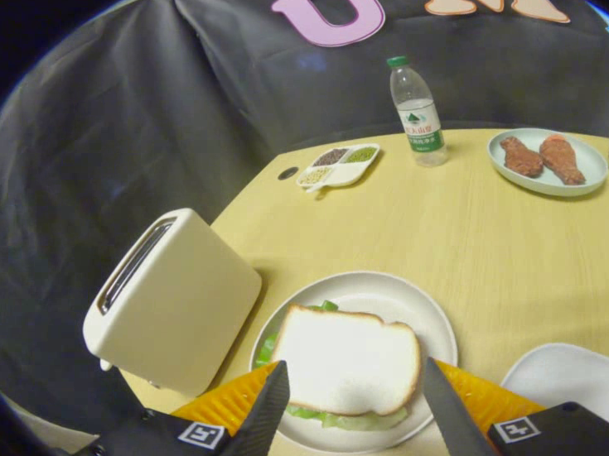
From the lens, the round white plate at pixel (432, 319) is about 21.9 centimetres away.
By my estimate, the bread slice at pixel (348, 359) is 20.6 centimetres from the camera.
From the viewpoint of this photo, the spot at pixel (197, 411) is 8.0 centimetres away.
Between the toaster at pixel (174, 302) and the small white tray at pixel (568, 378), the one that comes first in depth is the small white tray.
Looking through the camera, the spot at pixel (403, 410) is about 16.0 centimetres away.
Along the camera's viewing axis, the table at pixel (527, 252) is 22.5 centimetres out.
